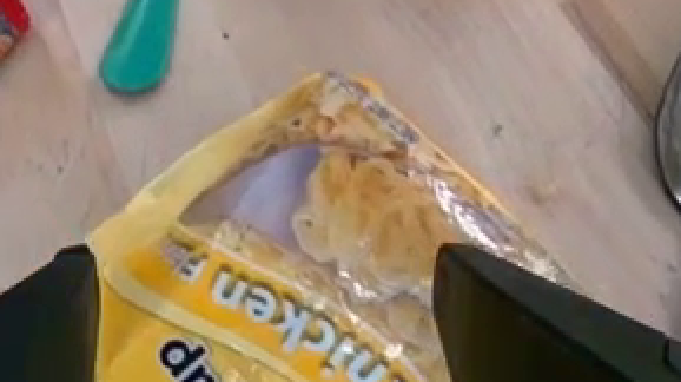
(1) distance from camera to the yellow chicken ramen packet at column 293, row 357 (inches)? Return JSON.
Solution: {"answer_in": 6.1}
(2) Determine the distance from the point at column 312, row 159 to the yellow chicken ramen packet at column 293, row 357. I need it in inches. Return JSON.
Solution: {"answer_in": 1.7}
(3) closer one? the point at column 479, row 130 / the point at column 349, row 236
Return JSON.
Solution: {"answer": "point at column 349, row 236"}
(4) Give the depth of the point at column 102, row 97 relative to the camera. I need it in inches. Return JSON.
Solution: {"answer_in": 8.6}
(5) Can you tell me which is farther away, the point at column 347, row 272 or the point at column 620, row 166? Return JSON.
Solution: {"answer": "point at column 620, row 166"}
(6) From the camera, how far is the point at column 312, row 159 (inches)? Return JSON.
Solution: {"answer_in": 6.7}
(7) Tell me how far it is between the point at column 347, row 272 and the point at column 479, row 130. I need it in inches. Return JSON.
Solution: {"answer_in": 2.8}
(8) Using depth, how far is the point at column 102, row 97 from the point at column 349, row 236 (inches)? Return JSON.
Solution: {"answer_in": 3.9}
